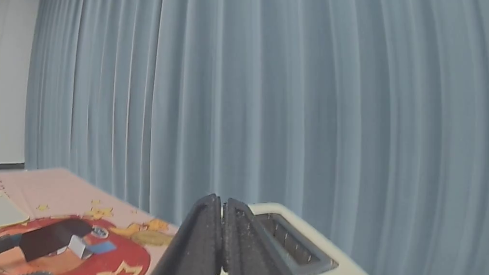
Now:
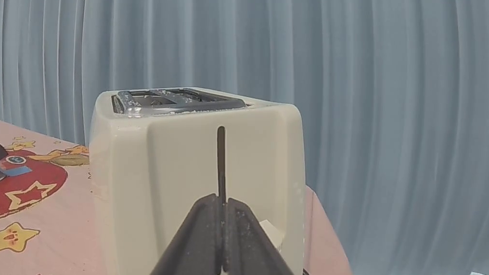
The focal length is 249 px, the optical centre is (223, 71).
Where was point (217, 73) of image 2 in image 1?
[284, 142]
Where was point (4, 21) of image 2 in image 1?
[75, 67]
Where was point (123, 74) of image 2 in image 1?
[191, 138]
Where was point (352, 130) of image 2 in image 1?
[417, 206]
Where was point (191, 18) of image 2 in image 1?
[260, 87]
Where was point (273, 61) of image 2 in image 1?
[341, 134]
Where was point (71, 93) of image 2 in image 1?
[139, 146]
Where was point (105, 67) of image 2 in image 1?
[173, 128]
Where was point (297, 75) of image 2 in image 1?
[364, 150]
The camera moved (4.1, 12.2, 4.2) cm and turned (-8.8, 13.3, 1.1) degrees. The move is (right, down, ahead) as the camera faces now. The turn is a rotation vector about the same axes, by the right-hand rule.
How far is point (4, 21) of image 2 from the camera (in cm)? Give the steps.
In image 1: (75, 67)
Lens distortion: too large to triangulate
Depth ≈ 165.5 cm
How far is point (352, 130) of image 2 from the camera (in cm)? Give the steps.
In image 1: (417, 206)
Lens distortion: too large to triangulate
Depth ≈ 78.9 cm
